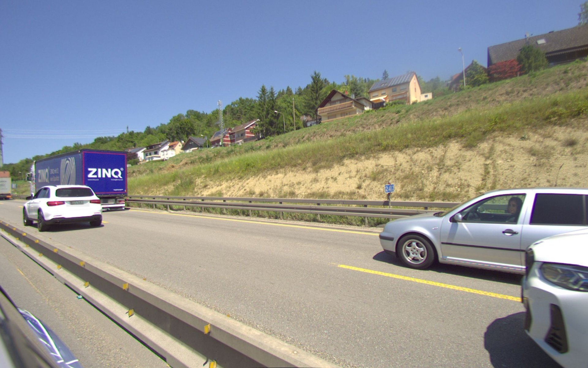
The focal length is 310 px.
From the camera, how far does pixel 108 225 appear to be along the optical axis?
1112 cm

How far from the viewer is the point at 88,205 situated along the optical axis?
33.6ft

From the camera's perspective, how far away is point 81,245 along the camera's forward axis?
8087 millimetres

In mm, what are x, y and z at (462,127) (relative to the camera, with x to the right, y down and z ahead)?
(9270, -2873, 16346)

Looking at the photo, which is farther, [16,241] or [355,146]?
[355,146]

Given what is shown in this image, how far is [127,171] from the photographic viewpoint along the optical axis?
19.4 metres

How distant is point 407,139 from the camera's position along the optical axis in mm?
17815

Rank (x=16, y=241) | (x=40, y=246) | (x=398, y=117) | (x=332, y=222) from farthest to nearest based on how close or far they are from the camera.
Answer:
(x=398, y=117)
(x=332, y=222)
(x=16, y=241)
(x=40, y=246)

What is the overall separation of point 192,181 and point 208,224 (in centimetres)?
1568

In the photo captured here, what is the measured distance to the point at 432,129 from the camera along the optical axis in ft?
57.4

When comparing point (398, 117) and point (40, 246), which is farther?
point (398, 117)

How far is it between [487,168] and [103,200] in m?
15.1

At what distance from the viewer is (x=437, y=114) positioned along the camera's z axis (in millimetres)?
31691

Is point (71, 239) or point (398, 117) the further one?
point (398, 117)

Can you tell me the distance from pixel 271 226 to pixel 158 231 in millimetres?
3935

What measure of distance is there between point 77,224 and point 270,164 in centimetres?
1473

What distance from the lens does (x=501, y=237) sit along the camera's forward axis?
446 centimetres

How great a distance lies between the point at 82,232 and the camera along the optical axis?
1051cm

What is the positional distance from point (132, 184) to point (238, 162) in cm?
899

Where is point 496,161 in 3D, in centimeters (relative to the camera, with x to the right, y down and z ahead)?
(892, -89, 1314)

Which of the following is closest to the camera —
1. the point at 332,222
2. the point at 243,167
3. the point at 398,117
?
the point at 332,222

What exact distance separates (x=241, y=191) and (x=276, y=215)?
29.4 feet

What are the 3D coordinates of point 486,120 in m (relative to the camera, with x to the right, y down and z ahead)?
(10.36, -3.17, 16.06)
